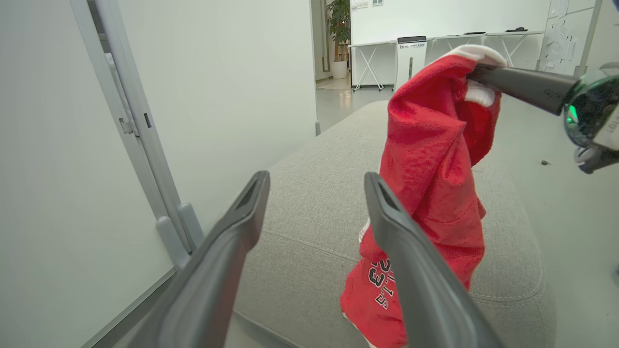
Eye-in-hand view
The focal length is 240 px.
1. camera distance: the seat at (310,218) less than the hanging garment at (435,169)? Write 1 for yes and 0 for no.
0
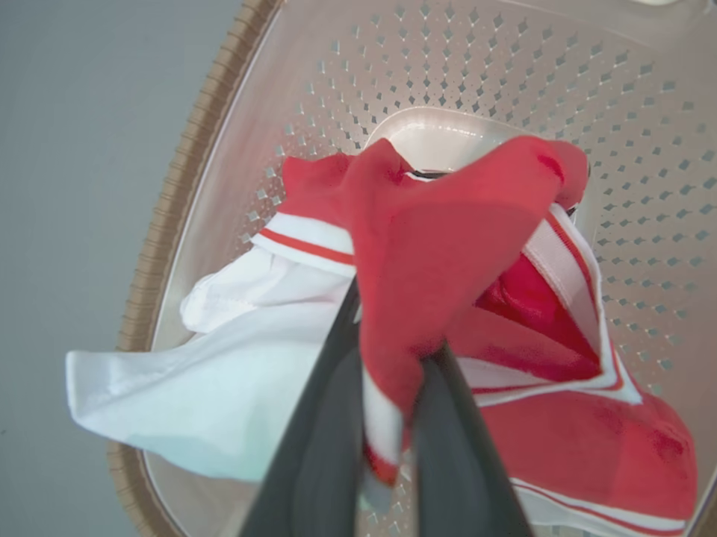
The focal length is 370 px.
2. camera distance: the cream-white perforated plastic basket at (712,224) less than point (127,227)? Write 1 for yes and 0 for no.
1
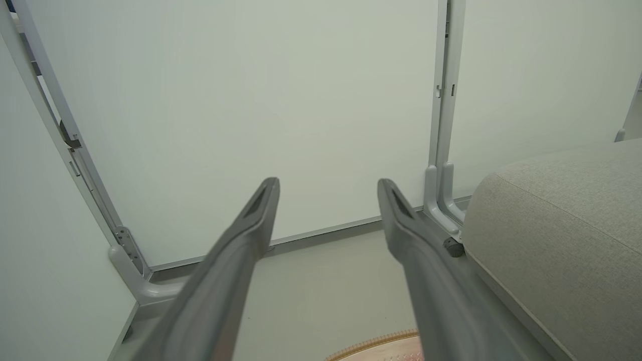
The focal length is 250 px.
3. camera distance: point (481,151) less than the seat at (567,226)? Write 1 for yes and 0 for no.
0
